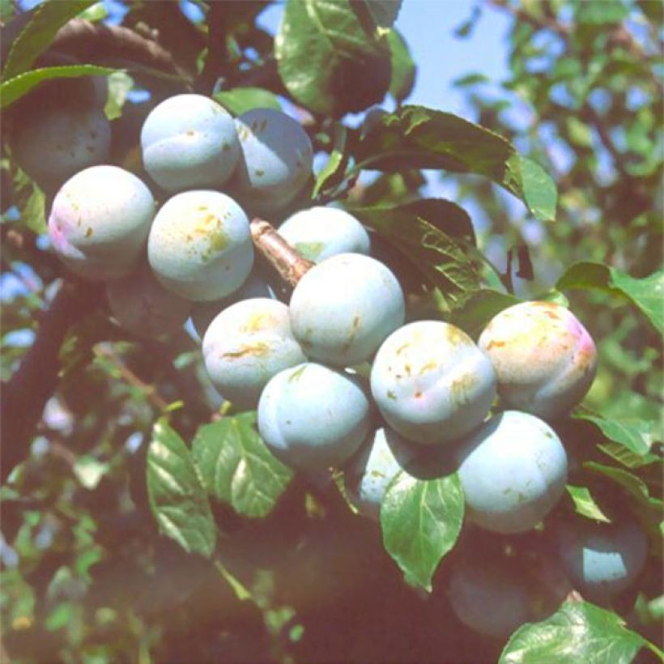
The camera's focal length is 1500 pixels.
The camera sees the plum at pixel (432, 382) at a depth of 19.0 inches.
Along the camera's viewing axis, the plum tree branch at pixel (114, 48) is 24.7 inches out.
Subtracting the depth of the surface at (329, 363) from that of the sunlit leaf at pixel (178, 492) gives 3.6 inches.
Checking the cluster of plums at pixel (336, 337) against the surface at (199, 417), the one with less depth is the cluster of plums at pixel (336, 337).
The green leaf at pixel (454, 153) lies at roughly 21.8 inches from the camera.
